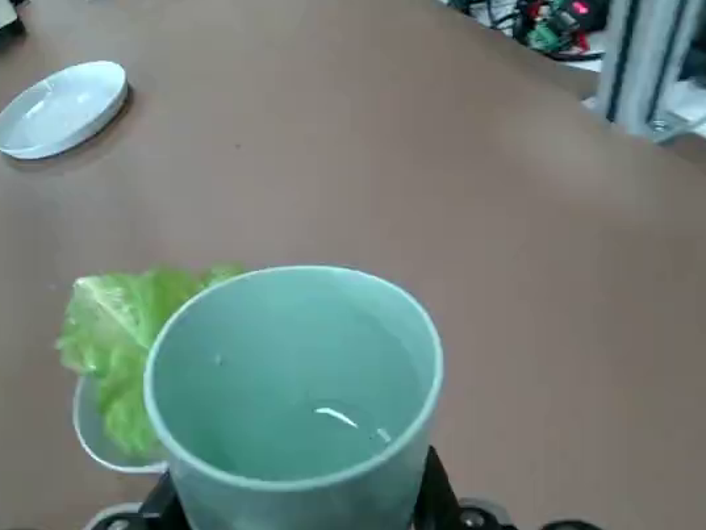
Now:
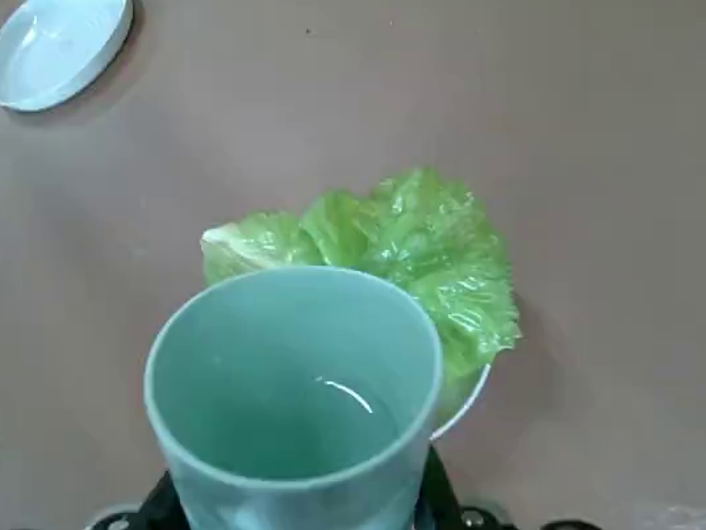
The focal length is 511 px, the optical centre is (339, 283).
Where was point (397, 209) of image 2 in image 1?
hidden
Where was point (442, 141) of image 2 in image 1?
[300, 246]
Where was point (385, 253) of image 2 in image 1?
hidden
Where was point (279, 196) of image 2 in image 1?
[171, 265]
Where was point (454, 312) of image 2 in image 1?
hidden
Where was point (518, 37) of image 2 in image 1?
[381, 179]
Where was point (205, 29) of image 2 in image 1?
[170, 124]
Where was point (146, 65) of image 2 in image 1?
[118, 142]
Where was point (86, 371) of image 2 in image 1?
out of view
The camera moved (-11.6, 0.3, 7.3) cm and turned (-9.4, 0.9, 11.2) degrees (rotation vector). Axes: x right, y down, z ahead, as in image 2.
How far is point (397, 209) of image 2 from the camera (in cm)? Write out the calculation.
Match in image 1: hidden, so can't triangulate
Estimated depth ~ 25.0 cm
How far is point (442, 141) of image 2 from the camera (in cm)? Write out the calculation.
Match in image 1: (300, 246)
Lens distortion: small
Without the rotation = (300, 246) rotated by (9.4, -0.9, -11.2) degrees = (276, 170)
Disparity in x = 276 - 442 = -166 px
Pixels from centre = 276 - 339 = -63 px
Depth = (focal length * move right - pixels from centre * move ahead) / disparity = (511 * (-11.6) - (-63) * 7.3) / (-166) = (-5927.6 - (-459.9)) / (-166) = -5467.7 / (-166) = 32.9 cm
